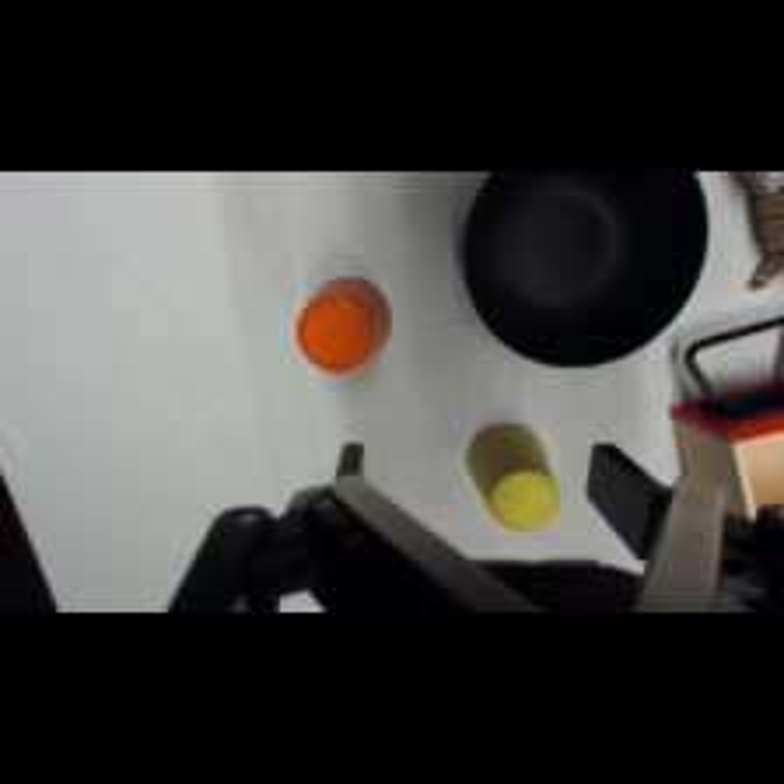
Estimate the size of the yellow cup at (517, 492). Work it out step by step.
Real size ≈ 9.7 cm
Endpoints: (496, 427), (530, 530)
Size in the image = √((530 − 496)² + (530 − 427)²) = 108 px
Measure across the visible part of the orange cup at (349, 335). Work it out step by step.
Real size ≈ 5.9 cm
Endpoints: (326, 289), (362, 361)
Size in the image = √((362 − 326)² + (361 − 289)²) = 80 px
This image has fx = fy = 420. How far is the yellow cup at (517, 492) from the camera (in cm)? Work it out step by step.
Distance from the camera = focal length × real size / size in the image = 420 × 9.7 / 108 = 37.7 cm
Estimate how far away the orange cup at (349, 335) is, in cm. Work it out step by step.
Distance from the camera = focal length × real size / size in the image = 420 × 5.9 / 80 = 31.0 cm
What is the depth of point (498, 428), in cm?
41.1
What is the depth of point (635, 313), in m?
0.347
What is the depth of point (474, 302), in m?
0.328
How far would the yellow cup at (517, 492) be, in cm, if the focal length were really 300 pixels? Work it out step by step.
Distance from the camera = focal length × real size / size in the image = 300 × 9.7 / 108 = 26.9 cm
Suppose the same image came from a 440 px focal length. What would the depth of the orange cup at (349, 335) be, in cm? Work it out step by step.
Distance from the camera = focal length × real size / size in the image = 440 × 5.9 / 80 = 32.5 cm
